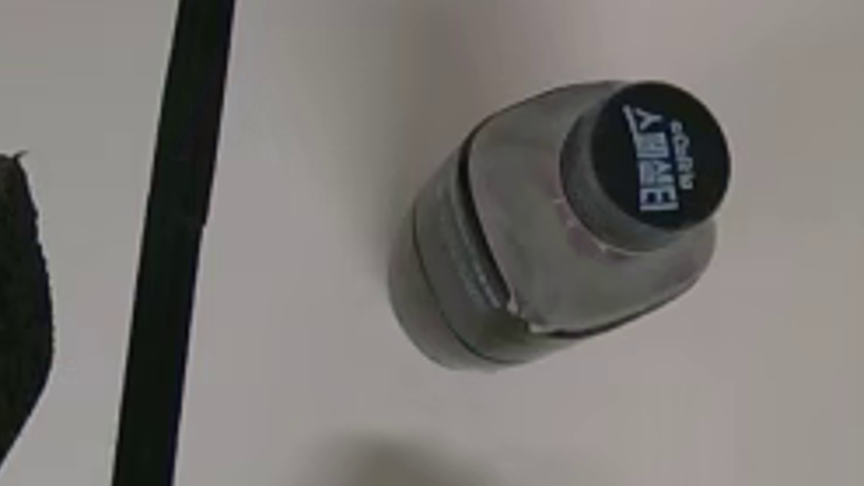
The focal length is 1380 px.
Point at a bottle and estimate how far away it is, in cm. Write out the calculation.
Position in the image: (564, 225)
Edge pixels: (514, 105), (601, 330)
Apparent size = sqrt((601 - 514)^2 + (330 - 105)^2) = 241 px
Real size ≈ 6.5 cm
Distance = focal length * real size / apparent size = 1380 * 6.5 / 241 = 37.2 cm
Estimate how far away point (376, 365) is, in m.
0.461
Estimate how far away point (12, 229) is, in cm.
10.9
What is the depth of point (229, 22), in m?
0.478
